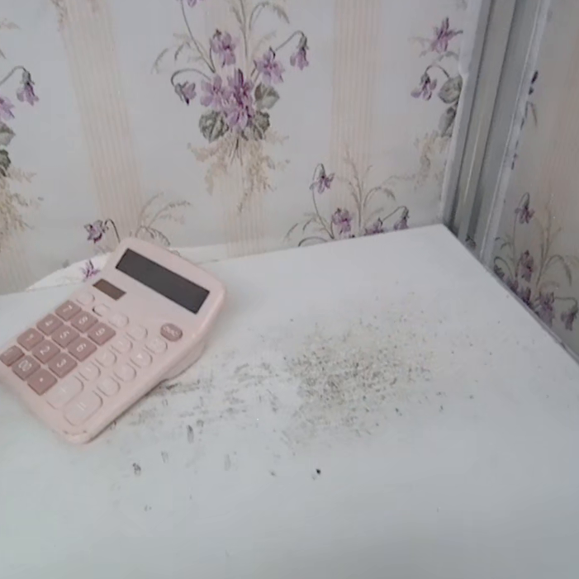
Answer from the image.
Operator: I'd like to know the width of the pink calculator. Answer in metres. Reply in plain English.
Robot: My estimate is 0.146 m.
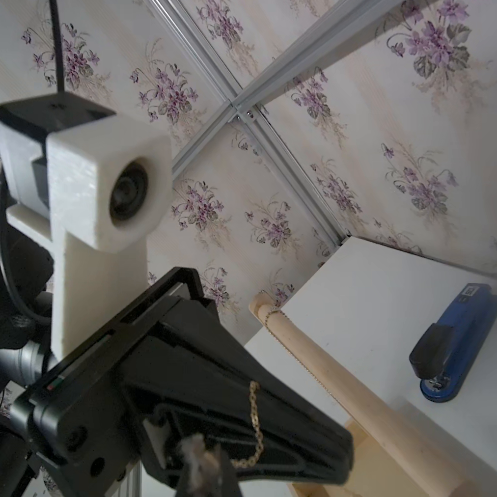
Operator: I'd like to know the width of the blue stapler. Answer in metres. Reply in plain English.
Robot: My estimate is 0.066 m.
